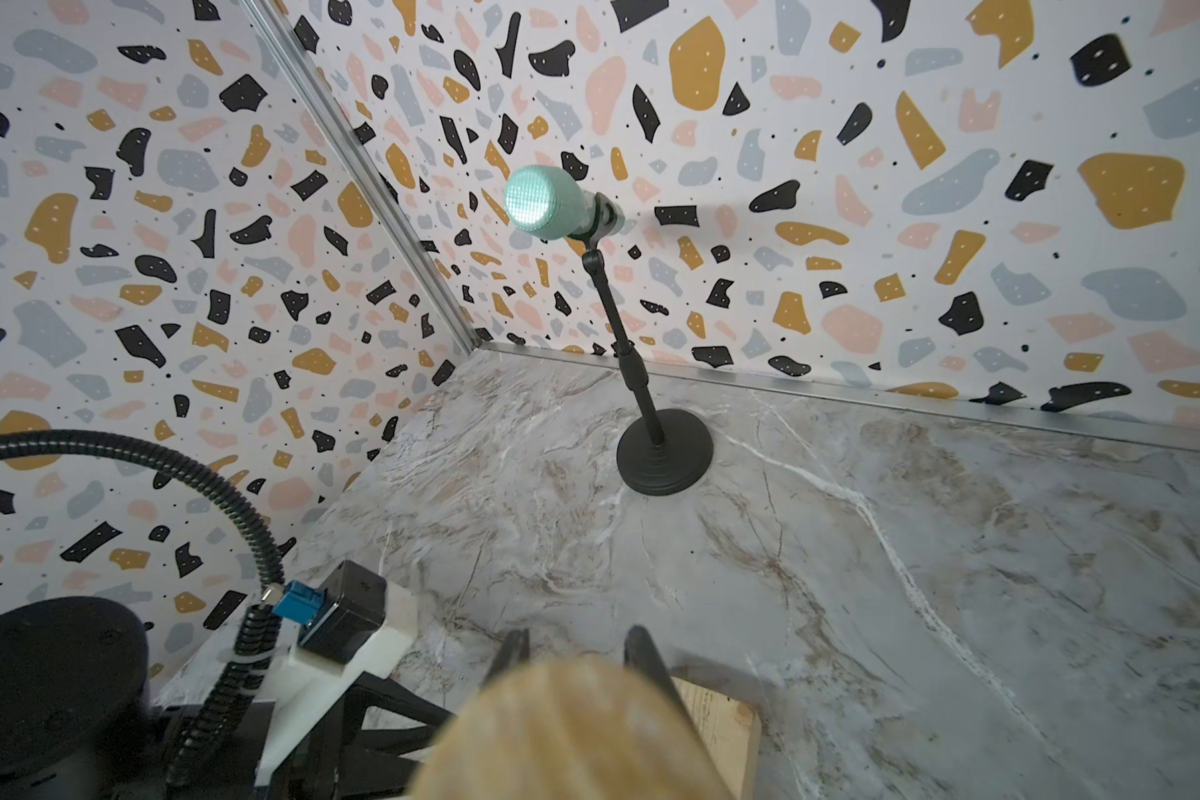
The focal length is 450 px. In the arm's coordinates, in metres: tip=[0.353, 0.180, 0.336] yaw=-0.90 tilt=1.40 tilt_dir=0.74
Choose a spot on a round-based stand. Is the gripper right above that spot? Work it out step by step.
Round-based stand: pixel (660, 469)
Going straight down, the gripper lands: below the picture
Offset right in the picture ~ -0.015 m
Offset up in the picture ~ 0.314 m
Picture right, in the arm's axes = (cos(yaw), sin(yaw)) = (cos(-0.90), sin(-0.90)) = (0.622, -0.783)
Picture up, in the arm's axes = (-sin(yaw), cos(yaw)) = (0.783, 0.622)
Move = offset right * picture right + offset up * picture up = -0.015 * (0.622, -0.783) + 0.314 * (0.783, 0.622) = (0.237, 0.207) m
New position = tip + move = (0.353, 0.180) + (0.237, 0.207) = (0.590, 0.387) m
Distance to move = sqrt(0.237**2 + 0.207**2) = 0.315 m
Lined up (within 0.02 m)? 0.315 >= 0.02, so no
